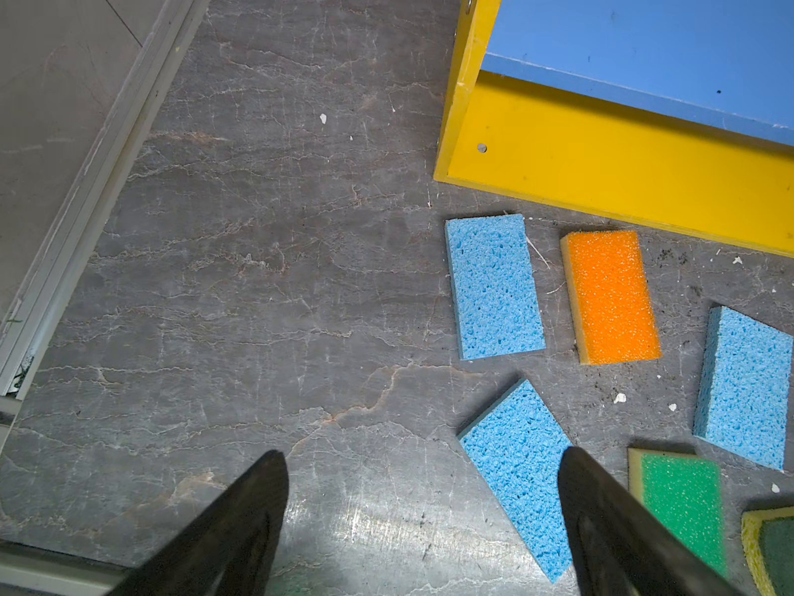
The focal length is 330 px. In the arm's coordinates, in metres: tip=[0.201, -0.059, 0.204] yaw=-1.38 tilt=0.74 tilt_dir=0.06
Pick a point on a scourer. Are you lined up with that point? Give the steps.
Scourer: at (675, 481)
Where the gripper would land, going straight down: (393, 412)
Error right in the picture ≈ 0.233 m
Error up in the picture ≈ -0.052 m
Picture right, in the arm's axes = (cos(yaw), sin(yaw)) = (cos(-1.38), sin(-1.38)) = (0.190, -0.982)
Picture up, in the arm's axes = (-sin(yaw), cos(yaw)) = (0.982, 0.190)
Move = error right · picture right + error up · picture up = 0.233 · (0.190, -0.982) + (-0.052) · (0.982, 0.190) = (-0.007, -0.239) m
Target = tip + move = (0.201, -0.059) + (-0.007, -0.239) = (0.194, -0.298) m
Length of the move = √((-0.007)² + (-0.239)²) = 0.239 m
Lined up (within 0.02 m)? 0.239 ≥ 0.02, so no
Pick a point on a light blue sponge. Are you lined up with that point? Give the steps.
Light blue sponge: at (748, 354)
Where the gripper would land, going straight down: (393, 412)
Error right in the picture ≈ 0.333 m
Error up in the picture ≈ 0.044 m
Picture right, in the arm's axes = (cos(yaw), sin(yaw)) = (cos(-1.38), sin(-1.38)) = (0.190, -0.982)
Picture up, in the arm's axes = (-sin(yaw), cos(yaw)) = (0.982, 0.190)
Move = error right · picture right + error up · picture up = 0.333 · (0.190, -0.982) + 0.044 · (0.982, 0.190) = (0.106, -0.319) m
Target = tip + move = (0.201, -0.059) + (0.106, -0.319) = (0.307, -0.378) m
Length of the move = √(0.106² + (-0.319)²) = 0.336 m
Lined up (within 0.02 m)? 0.336 ≥ 0.02, so no
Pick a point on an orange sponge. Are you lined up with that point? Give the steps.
Orange sponge: at (615, 328)
Where the gripper would land, going straight down: (393, 412)
Error right in the picture ≈ 0.197 m
Error up in the picture ≈ 0.066 m
Picture right, in the arm's axes = (cos(yaw), sin(yaw)) = (cos(-1.38), sin(-1.38)) = (0.190, -0.982)
Picture up, in the arm's axes = (-sin(yaw), cos(yaw)) = (0.982, 0.190)
Move = error right · picture right + error up · picture up = 0.197 · (0.190, -0.982) + 0.066 · (0.982, 0.190) = (0.102, -0.181) m
Target = tip + move = (0.201, -0.059) + (0.102, -0.181) = (0.303, -0.240) m
Length of the move = √(0.102² + (-0.181)²) = 0.208 m
Lined up (within 0.02 m)? 0.208 ≥ 0.02, so no
